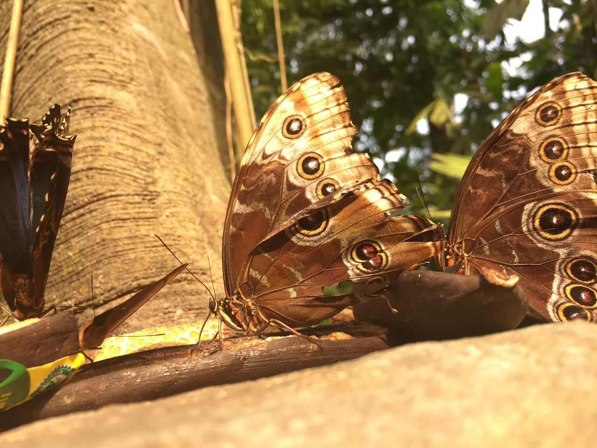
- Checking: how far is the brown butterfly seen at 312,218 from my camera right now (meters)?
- approx. 0.222 meters
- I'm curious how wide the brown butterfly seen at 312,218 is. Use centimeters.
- approx. 7.0 centimeters
